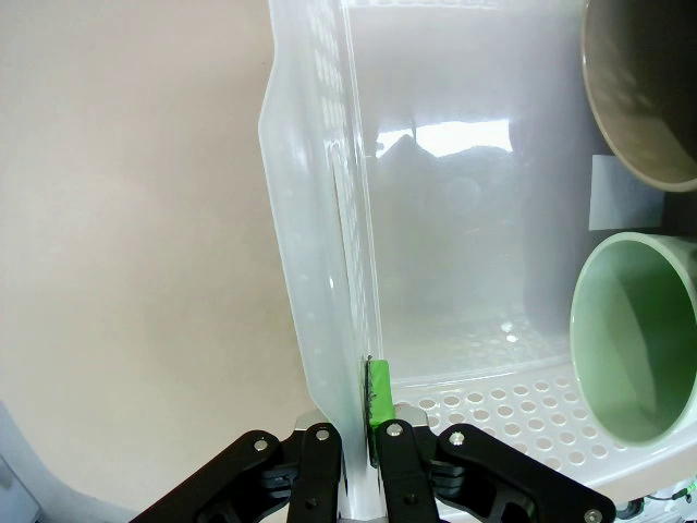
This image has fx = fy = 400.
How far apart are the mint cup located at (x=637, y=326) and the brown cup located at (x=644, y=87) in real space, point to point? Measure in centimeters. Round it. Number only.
13

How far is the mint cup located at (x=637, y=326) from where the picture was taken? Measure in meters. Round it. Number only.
0.18

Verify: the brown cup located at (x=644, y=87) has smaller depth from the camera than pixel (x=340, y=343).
No.

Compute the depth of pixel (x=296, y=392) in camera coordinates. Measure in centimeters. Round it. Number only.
23

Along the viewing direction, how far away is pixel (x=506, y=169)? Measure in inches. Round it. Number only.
7

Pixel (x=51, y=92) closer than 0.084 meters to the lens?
No.

